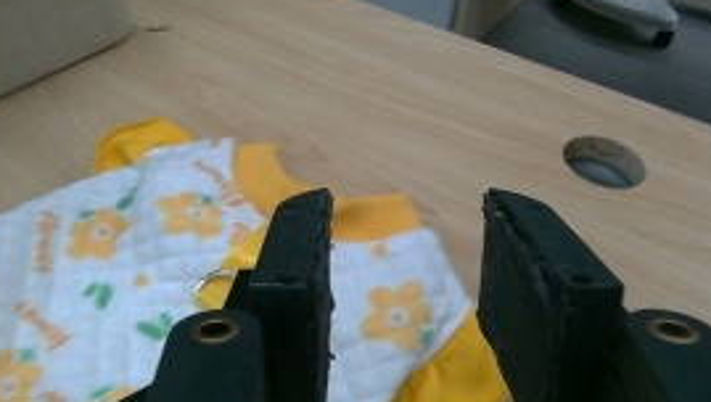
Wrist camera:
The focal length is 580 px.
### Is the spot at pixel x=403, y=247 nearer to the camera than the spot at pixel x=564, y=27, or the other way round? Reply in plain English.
It's the spot at pixel x=403, y=247.

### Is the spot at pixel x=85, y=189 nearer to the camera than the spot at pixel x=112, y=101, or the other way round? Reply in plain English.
It's the spot at pixel x=85, y=189.

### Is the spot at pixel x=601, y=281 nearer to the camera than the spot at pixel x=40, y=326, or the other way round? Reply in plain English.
It's the spot at pixel x=601, y=281.

